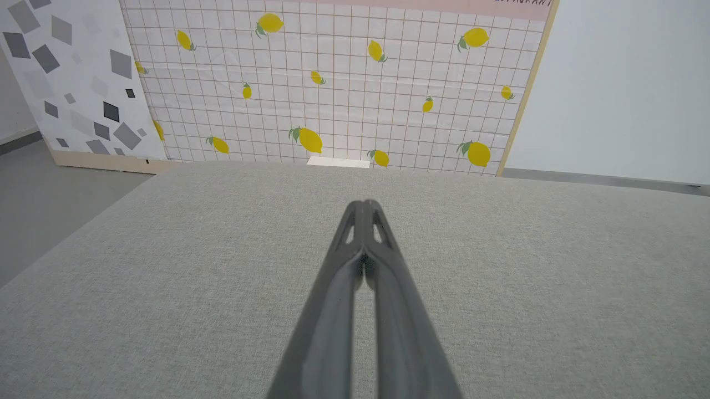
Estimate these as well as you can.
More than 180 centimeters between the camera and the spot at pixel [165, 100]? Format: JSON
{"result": false}

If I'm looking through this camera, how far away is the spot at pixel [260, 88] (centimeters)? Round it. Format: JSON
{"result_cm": 89}

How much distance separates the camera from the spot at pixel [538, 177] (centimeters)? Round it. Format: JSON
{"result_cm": 114}

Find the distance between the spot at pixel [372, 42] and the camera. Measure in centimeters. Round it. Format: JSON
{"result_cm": 79}

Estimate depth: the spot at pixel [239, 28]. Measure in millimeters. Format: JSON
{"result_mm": 797}

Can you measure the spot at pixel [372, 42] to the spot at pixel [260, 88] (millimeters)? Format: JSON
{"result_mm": 386}

